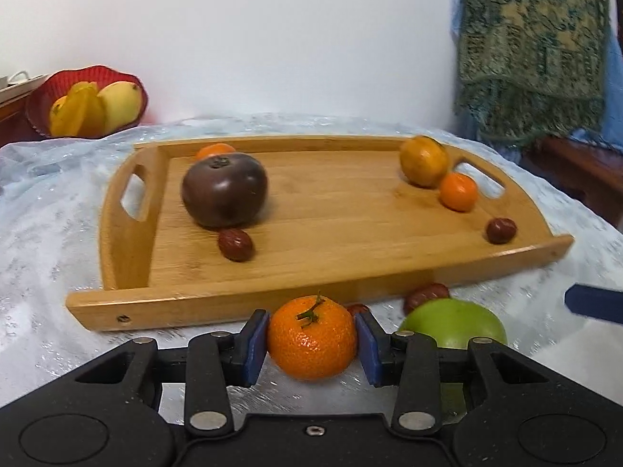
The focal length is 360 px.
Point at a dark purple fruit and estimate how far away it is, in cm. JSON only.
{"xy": [222, 188], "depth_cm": 23.2}
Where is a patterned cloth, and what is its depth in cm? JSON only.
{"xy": [535, 16], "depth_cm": 63.2}
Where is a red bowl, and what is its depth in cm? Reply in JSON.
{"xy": [58, 85], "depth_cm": 46.3}
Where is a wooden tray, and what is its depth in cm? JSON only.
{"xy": [344, 229], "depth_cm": 26.9}
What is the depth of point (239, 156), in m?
0.255
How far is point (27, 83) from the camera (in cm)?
42.4
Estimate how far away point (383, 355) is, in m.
0.102
